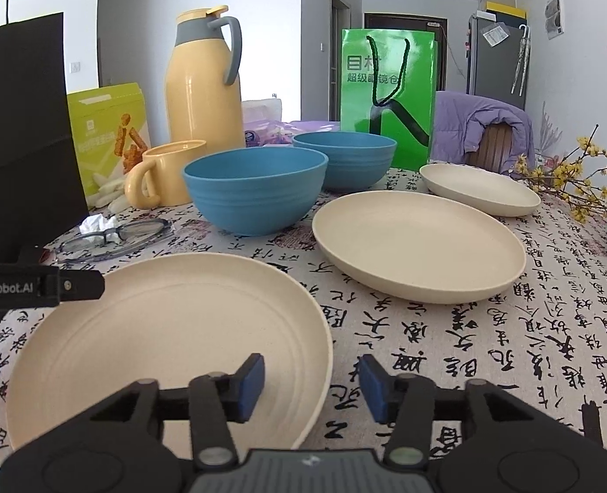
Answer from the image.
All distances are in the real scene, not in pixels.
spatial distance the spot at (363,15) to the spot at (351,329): 517.2 cm
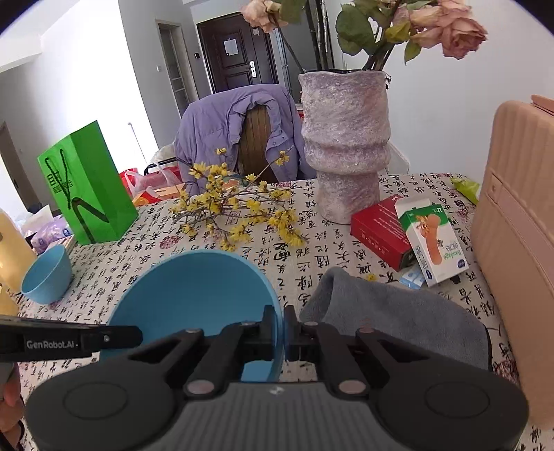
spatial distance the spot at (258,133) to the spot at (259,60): 384.2 cm
